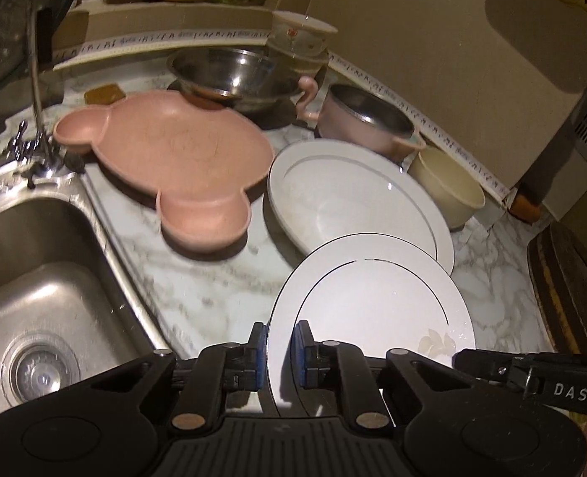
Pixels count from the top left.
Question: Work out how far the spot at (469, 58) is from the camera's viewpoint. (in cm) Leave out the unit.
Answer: 35.4

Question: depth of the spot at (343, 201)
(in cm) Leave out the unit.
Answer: 32.7

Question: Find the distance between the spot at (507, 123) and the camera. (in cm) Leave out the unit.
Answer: 35.5

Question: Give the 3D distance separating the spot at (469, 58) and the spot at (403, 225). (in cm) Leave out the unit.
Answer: 28.7

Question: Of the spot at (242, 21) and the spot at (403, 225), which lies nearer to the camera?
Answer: spot at (403, 225)

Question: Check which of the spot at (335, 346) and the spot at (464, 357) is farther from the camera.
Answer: spot at (464, 357)

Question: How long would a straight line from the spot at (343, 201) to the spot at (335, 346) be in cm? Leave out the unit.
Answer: 24.0

